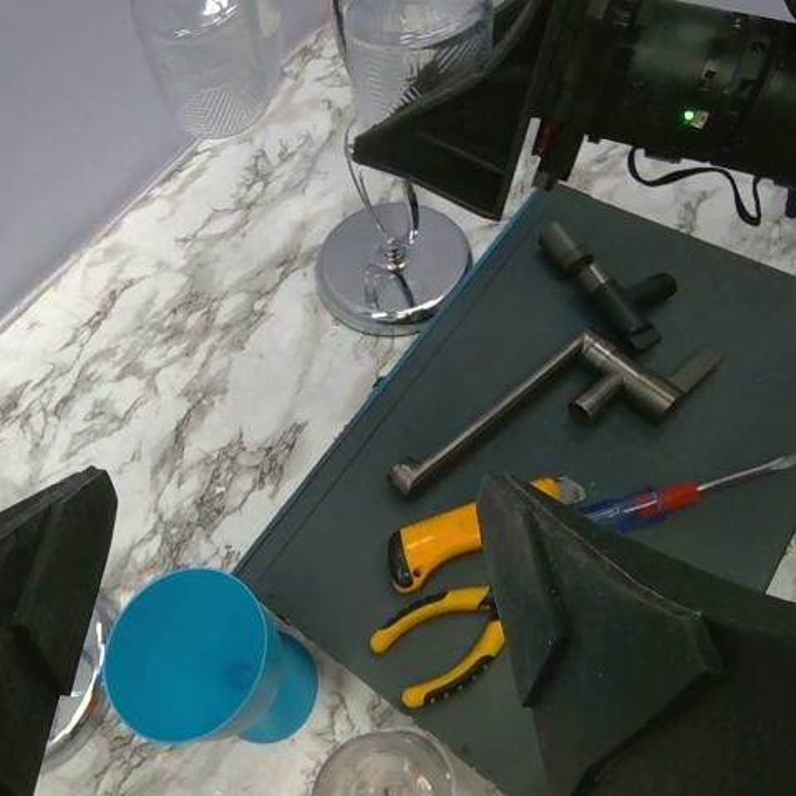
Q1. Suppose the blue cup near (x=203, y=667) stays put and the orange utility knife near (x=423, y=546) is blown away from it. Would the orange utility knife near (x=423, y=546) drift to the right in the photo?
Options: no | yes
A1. yes

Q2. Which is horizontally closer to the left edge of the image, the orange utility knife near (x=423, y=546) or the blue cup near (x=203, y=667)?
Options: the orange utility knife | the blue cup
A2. the blue cup

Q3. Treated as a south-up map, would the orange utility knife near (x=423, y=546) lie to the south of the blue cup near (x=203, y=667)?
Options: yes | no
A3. yes

